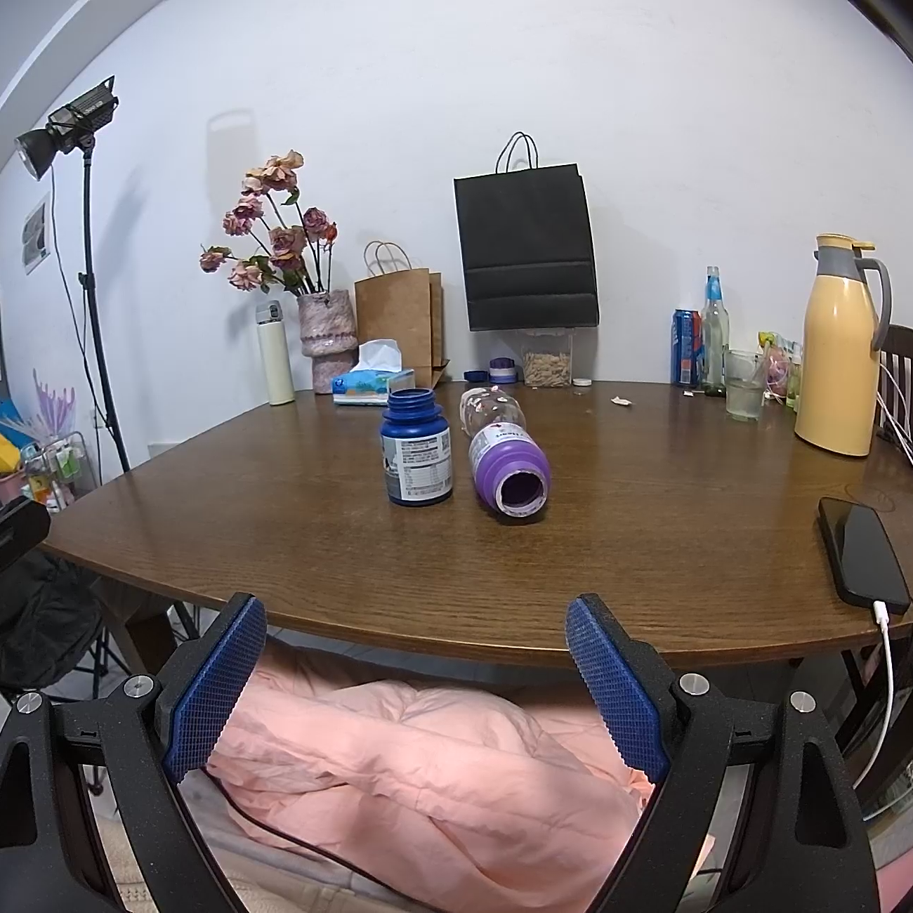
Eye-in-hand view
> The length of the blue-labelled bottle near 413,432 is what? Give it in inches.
4.1
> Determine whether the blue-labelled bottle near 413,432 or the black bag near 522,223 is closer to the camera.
blue-labelled bottle
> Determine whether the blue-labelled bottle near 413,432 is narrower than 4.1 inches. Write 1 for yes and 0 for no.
1
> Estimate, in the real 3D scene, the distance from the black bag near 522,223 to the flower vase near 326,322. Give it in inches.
18.3
